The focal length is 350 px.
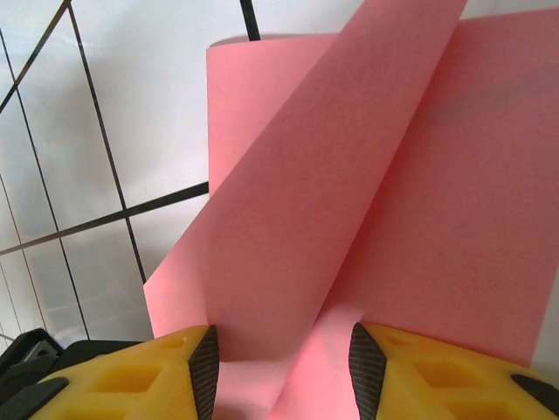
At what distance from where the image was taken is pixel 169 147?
0.129 m

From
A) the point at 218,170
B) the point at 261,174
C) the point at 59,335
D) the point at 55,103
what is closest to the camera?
the point at 261,174

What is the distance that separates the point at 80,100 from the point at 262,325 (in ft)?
0.482

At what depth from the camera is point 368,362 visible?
0.083 metres

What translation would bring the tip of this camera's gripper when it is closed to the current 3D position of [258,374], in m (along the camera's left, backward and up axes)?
(0.008, -0.005, -0.011)

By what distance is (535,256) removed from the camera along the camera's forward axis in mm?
63

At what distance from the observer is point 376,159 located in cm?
7.3

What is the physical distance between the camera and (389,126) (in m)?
0.071

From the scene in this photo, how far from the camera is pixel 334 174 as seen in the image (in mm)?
77

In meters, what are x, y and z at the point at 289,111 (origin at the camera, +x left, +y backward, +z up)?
(-0.002, -0.076, 0.023)

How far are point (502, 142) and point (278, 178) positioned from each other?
0.148ft

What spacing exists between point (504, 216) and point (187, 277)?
76 mm

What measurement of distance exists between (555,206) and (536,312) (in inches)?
0.81

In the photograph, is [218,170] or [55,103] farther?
[55,103]

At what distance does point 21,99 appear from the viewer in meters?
0.220

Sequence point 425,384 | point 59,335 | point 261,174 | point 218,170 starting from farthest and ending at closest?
1. point 59,335
2. point 218,170
3. point 261,174
4. point 425,384

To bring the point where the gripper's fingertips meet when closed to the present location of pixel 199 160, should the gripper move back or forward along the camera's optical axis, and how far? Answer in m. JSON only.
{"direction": "forward", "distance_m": 0.027}

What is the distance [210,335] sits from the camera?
0.286 feet

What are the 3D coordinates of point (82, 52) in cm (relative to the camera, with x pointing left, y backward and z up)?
(9.1, -15.7, 7.4)

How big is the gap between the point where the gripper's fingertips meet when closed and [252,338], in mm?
9

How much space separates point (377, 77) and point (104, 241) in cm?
16.7

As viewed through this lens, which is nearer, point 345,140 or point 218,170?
point 345,140

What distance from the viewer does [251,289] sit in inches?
3.53

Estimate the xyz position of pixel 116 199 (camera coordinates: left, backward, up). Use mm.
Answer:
(78, -165, 7)

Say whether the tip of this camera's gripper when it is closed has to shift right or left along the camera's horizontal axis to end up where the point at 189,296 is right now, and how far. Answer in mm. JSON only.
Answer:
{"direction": "left", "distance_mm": 27}

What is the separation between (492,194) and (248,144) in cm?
6.1

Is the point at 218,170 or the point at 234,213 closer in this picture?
the point at 234,213
